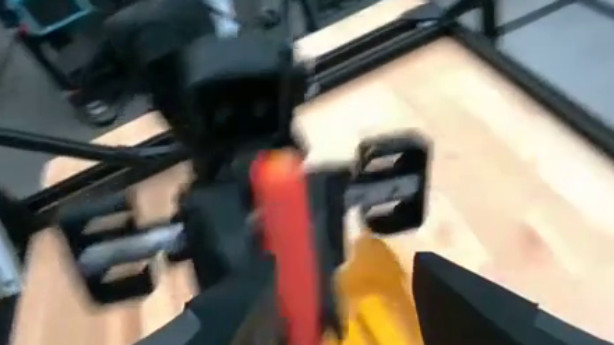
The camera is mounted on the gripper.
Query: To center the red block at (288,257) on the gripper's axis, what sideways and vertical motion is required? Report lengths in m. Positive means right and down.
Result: [-0.017, 0.022]
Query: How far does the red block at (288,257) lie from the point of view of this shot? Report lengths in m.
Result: 0.158
